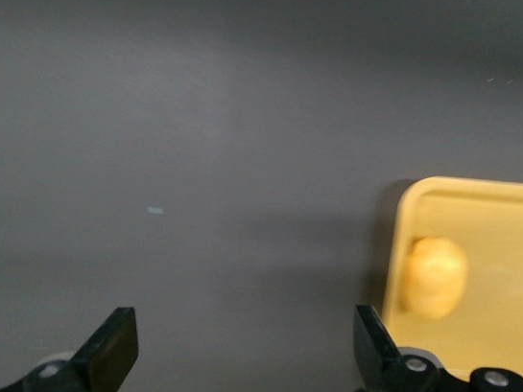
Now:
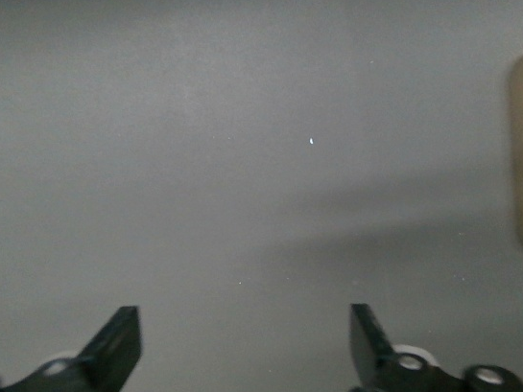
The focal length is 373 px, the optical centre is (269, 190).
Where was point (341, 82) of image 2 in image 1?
[202, 154]
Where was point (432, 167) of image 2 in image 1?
[281, 269]
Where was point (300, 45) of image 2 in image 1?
[168, 101]
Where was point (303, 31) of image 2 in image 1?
[174, 87]
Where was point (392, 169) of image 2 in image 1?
[239, 261]
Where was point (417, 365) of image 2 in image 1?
on the gripper
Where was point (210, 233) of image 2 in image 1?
[18, 280]
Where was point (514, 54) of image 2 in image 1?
[390, 174]
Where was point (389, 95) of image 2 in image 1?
[251, 181]
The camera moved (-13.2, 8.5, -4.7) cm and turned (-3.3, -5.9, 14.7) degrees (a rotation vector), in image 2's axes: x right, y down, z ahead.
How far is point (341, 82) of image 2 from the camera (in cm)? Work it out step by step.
Same point in image 1: (202, 154)
Lens distortion: small
With the camera's turn undone = (202, 154) rotated by (3.3, 5.9, -14.7) degrees = (231, 146)
Parallax in x = 231 - 341 = -110 px
Pixels from centre = 231 - 269 = -38 px
Depth = (focal length * move right - pixels from centre * move ahead) / parallax = (373 * (-13.2) - (-38) * (-4.7)) / (-110) = (-4923.6 - 178.6) / (-110) = -5102.2 / (-110) = 46.4 cm
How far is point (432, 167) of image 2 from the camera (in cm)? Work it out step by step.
Same point in image 1: (281, 269)
Lens distortion: small
With the camera's turn undone = (281, 269) rotated by (3.3, 5.9, -14.7) degrees = (336, 237)
Parallax in x = 336 - 432 = -96 px
Pixels from centre = 336 - 269 = 67 px
Depth = (focal length * move right - pixels from centre * move ahead) / parallax = (373 * (-13.2) - 67 * (-4.7)) / (-96) = (-4923.6 - (-314.9)) / (-96) = -4608.7 / (-96) = 48.0 cm
